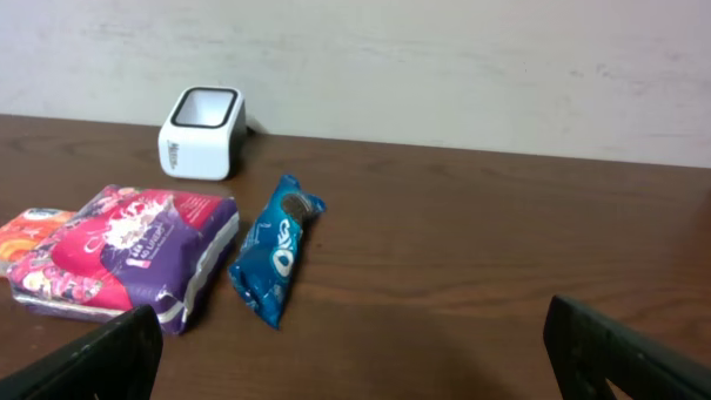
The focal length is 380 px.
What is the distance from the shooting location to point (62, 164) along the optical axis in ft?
1.586

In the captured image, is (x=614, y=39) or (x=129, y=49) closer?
(x=614, y=39)

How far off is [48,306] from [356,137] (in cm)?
44.1

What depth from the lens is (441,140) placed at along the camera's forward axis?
59.9 centimetres

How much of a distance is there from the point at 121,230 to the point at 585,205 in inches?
19.94

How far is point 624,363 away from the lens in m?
0.071

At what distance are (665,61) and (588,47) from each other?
0.353 ft

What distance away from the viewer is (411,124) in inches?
23.17

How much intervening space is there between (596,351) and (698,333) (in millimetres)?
339

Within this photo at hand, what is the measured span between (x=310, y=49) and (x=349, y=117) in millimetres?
114

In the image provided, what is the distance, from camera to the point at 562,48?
51.8cm

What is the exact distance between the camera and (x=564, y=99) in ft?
1.817

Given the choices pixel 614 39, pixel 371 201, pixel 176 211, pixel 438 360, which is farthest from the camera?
pixel 614 39

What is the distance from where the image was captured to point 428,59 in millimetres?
535

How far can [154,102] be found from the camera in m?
0.592

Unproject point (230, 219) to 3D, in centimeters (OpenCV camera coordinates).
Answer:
(-11.5, 1.8, 34.9)

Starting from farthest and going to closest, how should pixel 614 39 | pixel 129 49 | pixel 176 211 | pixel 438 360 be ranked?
pixel 129 49, pixel 614 39, pixel 176 211, pixel 438 360

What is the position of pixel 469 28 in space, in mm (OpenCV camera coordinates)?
(153, -230, 511)

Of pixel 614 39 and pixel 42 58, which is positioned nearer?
pixel 614 39

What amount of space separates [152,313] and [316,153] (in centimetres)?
47.8

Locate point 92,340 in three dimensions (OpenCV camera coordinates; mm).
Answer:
(-51, 27, 72)

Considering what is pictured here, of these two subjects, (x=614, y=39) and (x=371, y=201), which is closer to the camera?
(x=371, y=201)

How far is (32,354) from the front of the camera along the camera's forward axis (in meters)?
0.259
